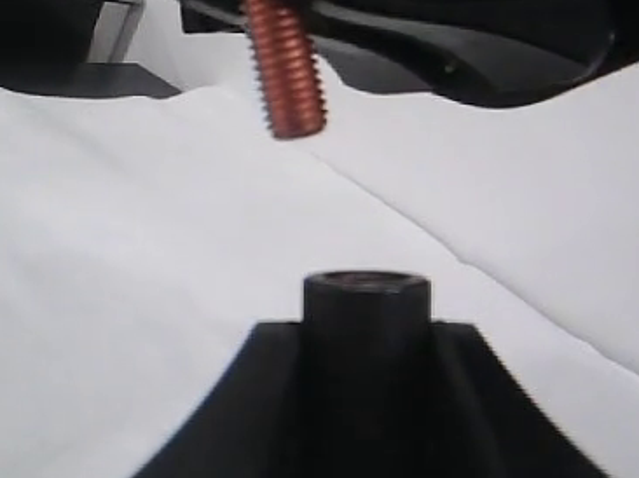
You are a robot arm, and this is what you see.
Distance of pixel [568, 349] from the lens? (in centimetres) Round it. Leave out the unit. 72
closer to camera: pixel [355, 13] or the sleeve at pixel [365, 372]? sleeve at pixel [365, 372]
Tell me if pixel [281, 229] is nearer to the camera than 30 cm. No
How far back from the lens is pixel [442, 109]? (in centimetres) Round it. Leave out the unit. 78
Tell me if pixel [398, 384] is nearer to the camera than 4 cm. No
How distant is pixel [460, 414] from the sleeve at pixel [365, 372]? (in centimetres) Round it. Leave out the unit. 2
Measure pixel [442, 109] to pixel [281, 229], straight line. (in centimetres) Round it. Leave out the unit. 21
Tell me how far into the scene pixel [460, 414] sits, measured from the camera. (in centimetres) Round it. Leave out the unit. 9
